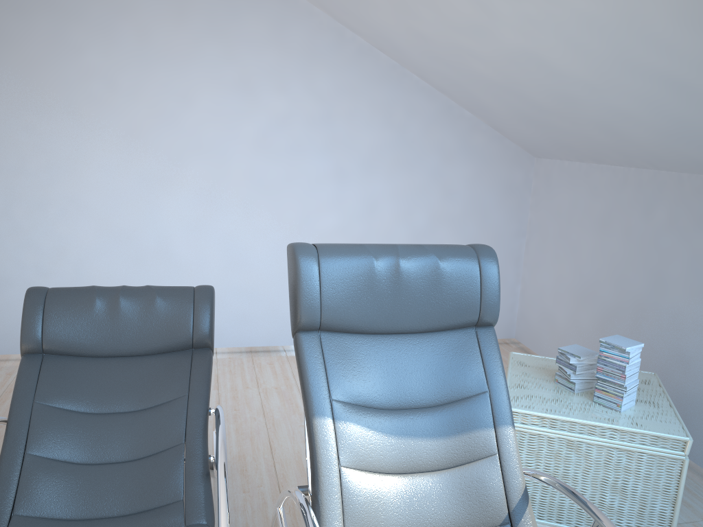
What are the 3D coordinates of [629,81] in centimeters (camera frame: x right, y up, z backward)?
(117, 76, -255)

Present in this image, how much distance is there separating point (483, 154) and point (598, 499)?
270cm

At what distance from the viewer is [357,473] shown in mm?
1828

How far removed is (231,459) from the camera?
119 inches

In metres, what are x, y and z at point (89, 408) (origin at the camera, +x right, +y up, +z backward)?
(-0.96, -0.53, -2.23)

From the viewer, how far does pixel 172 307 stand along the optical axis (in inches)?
98.2

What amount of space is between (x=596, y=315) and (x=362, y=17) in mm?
2405

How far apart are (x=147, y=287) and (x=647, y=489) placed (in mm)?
2232

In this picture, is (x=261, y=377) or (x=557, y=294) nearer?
(x=261, y=377)

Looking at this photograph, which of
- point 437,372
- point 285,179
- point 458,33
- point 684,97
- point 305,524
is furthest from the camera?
point 285,179

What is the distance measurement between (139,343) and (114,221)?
6.20 feet

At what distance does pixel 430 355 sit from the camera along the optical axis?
2068 millimetres

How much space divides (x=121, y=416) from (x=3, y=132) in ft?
8.15

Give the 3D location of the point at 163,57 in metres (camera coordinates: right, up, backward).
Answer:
(-1.21, 1.32, -3.92)

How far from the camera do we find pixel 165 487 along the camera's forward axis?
2046 mm

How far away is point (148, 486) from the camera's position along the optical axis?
6.72ft

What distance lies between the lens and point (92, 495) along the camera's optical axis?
201 cm

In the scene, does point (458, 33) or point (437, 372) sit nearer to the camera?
point (437, 372)

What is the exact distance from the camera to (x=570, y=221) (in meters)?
4.22

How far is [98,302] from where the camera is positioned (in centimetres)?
244

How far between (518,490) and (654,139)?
1.99 meters

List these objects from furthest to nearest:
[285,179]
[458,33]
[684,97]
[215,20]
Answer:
[285,179] → [215,20] → [458,33] → [684,97]

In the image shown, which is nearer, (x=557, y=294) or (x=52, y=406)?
(x=52, y=406)
